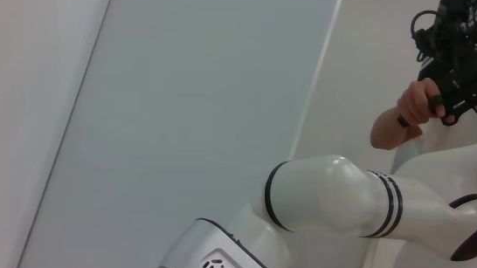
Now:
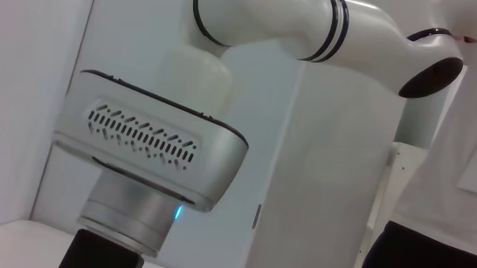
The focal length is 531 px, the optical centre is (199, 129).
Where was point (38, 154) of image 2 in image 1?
[21, 224]
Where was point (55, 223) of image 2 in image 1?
out of view
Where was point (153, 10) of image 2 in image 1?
[147, 79]
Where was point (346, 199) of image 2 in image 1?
[333, 267]
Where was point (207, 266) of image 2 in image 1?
out of view
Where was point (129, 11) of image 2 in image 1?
[123, 79]
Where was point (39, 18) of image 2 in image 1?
[33, 86]
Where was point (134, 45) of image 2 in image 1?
[127, 113]
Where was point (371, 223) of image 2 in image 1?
out of view
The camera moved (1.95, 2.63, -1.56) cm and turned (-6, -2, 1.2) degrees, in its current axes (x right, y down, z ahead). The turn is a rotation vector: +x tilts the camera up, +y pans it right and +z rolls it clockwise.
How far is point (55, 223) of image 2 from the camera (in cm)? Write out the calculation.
In image 1: out of view, so can't triangulate
Estimated depth ~ 97.2 cm
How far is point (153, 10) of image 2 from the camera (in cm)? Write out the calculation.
In image 1: (147, 79)
Lens distortion: small
Without the rotation = (147, 79) rotated by (6, 2, -1.2) degrees = (163, 23)
Shift in y = 23 - 10 = 13 px
Pixels from centre = 23 - 129 = -106 px
Depth = (focal length * move down - pixels from centre * move ahead) / shift = (531 * 2.63 - (-106) * (-1.56)) / 13 = (1396.53 - 165.36) / 13 = 1231.17 / 13 = 94.7 cm
